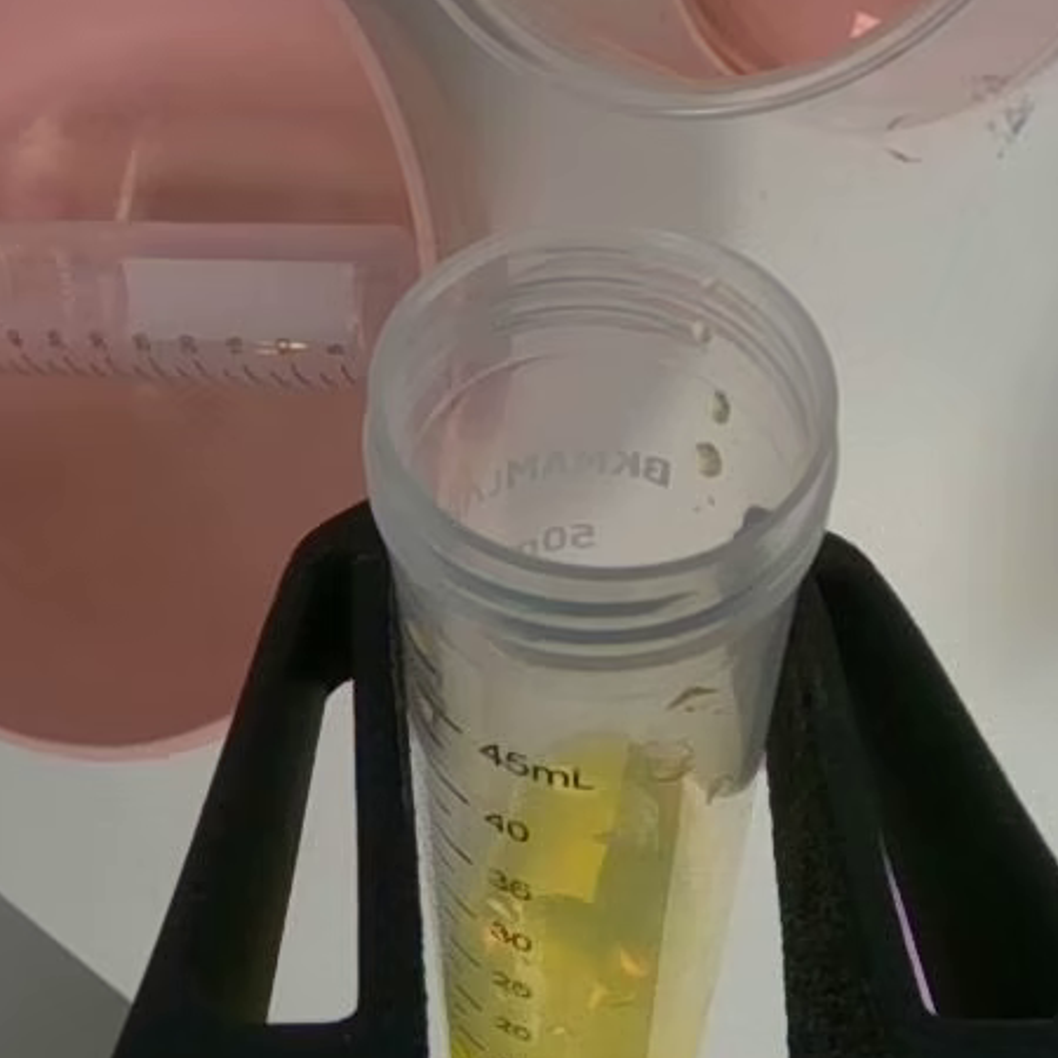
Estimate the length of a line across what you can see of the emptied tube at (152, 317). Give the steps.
Physical size ~ 2.8 cm
Edges: (152, 383), (154, 225)
Size in the image = sqrt((154 - 152)**2 + (383 - 225)**2) = 158 px
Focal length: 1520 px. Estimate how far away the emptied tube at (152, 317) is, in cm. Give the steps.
Distance = focal length * physical size / size in the image = 1520 * 2.8 / 158 = 26.9 cm
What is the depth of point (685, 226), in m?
0.271
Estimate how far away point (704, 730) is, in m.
0.114
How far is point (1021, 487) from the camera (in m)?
0.257
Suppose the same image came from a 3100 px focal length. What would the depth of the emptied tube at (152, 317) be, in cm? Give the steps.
Distance = focal length * physical size / size in the image = 3100 * 2.8 / 158 = 54.9 cm
